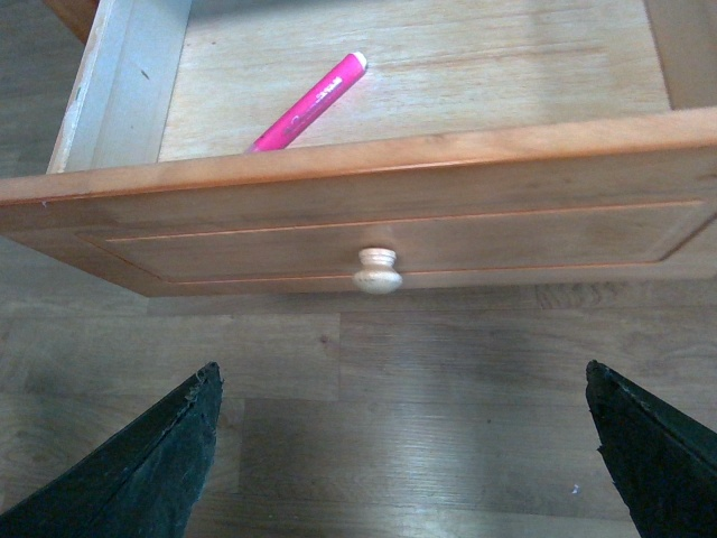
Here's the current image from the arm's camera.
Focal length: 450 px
The forward distance from the fingertips along the approach axis to the open pale-wood drawer at (482,67) is 252 millimetres.
The TCP must translate sideways to align with the open pale-wood drawer at (482,67), by 74 millimetres right.
